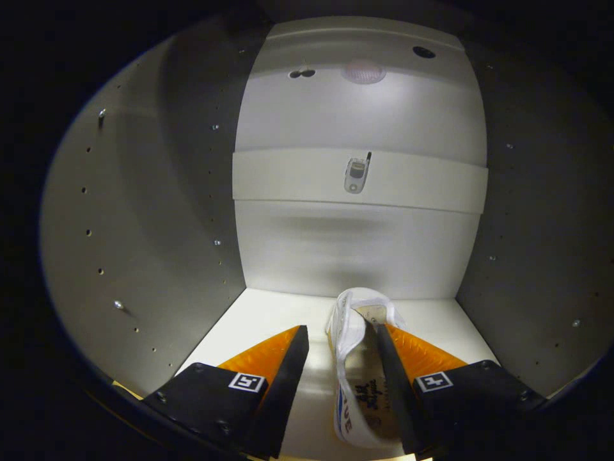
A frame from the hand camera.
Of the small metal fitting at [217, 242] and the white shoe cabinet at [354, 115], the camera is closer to the white shoe cabinet.
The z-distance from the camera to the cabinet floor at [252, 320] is 235 millimeters.
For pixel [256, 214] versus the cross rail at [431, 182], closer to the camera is the cross rail at [431, 182].
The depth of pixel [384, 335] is 116 millimeters.
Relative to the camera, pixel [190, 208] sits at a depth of 192 millimeters.
